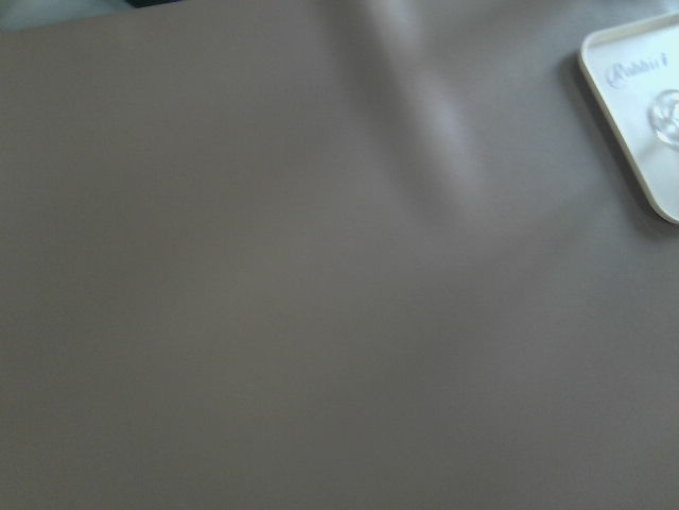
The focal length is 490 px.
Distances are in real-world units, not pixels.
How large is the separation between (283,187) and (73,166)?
0.151 metres

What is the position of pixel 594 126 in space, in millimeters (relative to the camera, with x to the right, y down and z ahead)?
(243, -125, 470)

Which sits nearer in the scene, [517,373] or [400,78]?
[517,373]

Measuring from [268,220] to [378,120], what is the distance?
0.425ft

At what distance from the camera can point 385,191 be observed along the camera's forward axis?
1.325ft

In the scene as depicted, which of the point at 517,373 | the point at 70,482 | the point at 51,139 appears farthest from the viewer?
the point at 517,373

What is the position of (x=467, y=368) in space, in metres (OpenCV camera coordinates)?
(0.099, 0.086, 0.384)

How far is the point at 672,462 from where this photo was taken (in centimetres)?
40.5

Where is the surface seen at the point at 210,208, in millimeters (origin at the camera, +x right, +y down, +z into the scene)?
(-97, -37, 370)

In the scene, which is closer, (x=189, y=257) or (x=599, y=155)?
(x=189, y=257)

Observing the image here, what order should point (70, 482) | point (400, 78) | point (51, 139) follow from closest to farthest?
1. point (70, 482)
2. point (51, 139)
3. point (400, 78)

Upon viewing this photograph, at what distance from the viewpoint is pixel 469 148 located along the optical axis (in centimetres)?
43.2

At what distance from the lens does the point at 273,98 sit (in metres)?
0.401

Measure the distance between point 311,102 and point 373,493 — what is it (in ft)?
0.997

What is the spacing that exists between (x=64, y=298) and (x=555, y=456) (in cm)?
38.0

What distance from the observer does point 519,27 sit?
474mm

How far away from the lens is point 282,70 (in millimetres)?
408

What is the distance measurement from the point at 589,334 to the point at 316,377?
0.773ft

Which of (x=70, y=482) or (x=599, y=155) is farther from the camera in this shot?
(x=599, y=155)

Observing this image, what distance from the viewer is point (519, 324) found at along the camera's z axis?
40.4cm

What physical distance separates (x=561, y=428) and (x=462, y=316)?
11.8 cm

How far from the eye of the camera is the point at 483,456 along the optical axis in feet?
1.219

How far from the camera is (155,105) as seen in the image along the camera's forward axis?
37.8 cm
